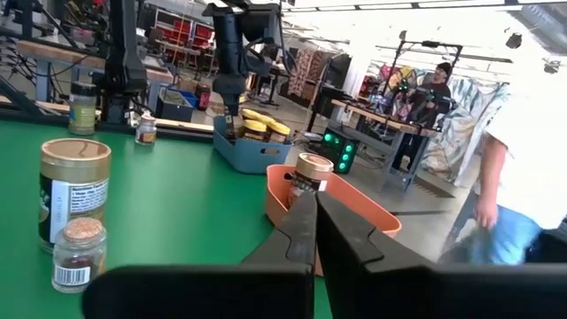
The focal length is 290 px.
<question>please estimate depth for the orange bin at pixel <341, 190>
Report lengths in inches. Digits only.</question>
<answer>20.4</answer>
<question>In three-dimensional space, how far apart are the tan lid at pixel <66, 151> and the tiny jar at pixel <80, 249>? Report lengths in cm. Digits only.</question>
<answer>10.8</answer>
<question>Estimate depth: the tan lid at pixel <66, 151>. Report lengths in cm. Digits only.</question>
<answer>29.5</answer>
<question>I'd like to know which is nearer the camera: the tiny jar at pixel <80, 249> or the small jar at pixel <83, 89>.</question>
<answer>tiny jar</answer>
